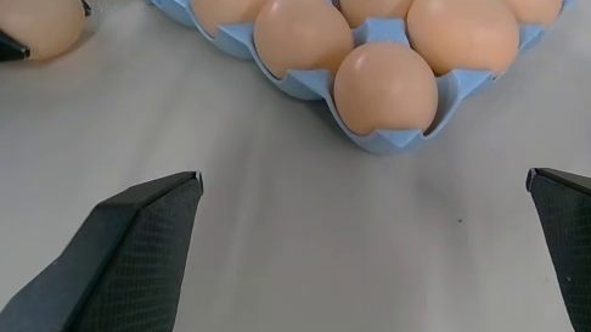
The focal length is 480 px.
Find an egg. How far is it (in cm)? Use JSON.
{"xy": [383, 82], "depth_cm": 17.8}
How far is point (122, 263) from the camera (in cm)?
6.5
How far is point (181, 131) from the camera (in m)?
0.220
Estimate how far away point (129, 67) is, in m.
0.254
